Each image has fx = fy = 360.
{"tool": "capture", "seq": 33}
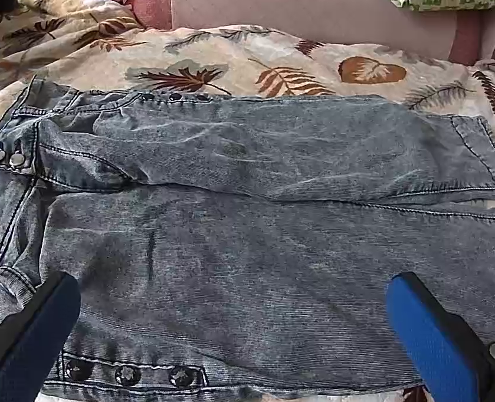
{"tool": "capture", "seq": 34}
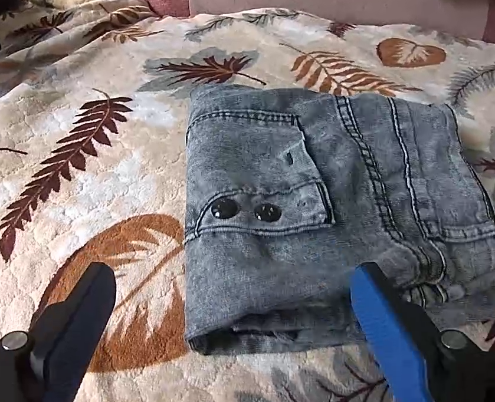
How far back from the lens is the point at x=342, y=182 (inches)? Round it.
9 in.
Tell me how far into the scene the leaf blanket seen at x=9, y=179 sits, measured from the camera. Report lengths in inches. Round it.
11 in.
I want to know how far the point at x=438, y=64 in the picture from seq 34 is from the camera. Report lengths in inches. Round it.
19 in.
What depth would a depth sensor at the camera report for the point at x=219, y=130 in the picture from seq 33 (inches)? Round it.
14 in.
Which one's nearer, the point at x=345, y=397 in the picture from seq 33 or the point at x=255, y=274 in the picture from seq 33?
The point at x=345, y=397 in the picture from seq 33.
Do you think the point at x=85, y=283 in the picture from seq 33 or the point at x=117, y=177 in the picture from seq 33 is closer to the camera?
The point at x=85, y=283 in the picture from seq 33.
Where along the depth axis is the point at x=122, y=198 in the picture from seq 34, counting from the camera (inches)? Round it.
11 in.
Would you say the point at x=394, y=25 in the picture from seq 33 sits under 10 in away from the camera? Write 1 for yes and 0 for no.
0
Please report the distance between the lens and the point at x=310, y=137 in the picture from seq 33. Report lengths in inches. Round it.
16 in.
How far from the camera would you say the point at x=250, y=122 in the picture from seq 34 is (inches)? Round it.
10 in.
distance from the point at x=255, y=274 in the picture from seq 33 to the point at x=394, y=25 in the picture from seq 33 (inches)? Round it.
26 in.
